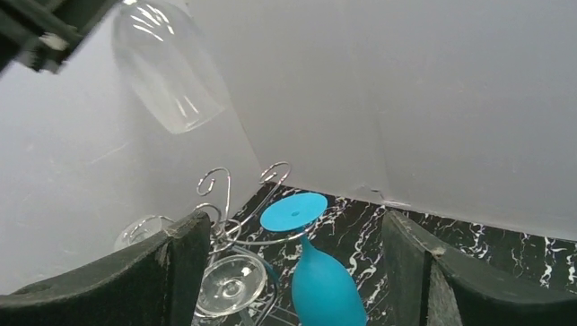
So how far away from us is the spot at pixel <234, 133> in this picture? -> Roughly 1037mm
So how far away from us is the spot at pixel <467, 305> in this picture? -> Roughly 67mm
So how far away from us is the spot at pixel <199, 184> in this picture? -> Roughly 976mm
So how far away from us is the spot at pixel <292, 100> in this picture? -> Roughly 893mm
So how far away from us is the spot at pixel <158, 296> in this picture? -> Roughly 100mm
